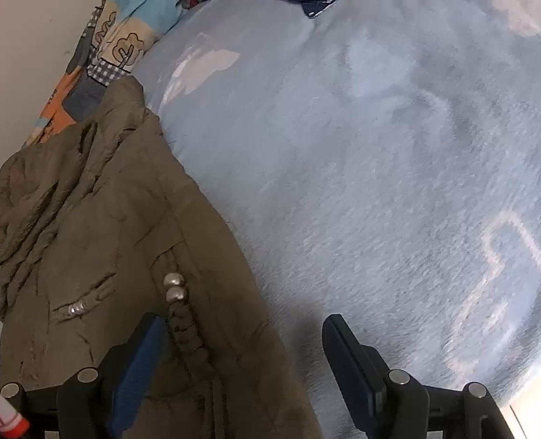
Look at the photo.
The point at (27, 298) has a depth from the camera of 29.5 centimetres.
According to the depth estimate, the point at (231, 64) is 30.9 centimetres from the camera.
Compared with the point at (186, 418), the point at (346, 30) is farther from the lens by 11.4 centimetres.
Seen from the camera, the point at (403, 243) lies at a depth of 13.0 centimetres.
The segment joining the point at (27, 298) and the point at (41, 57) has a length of 105.9 centimetres.
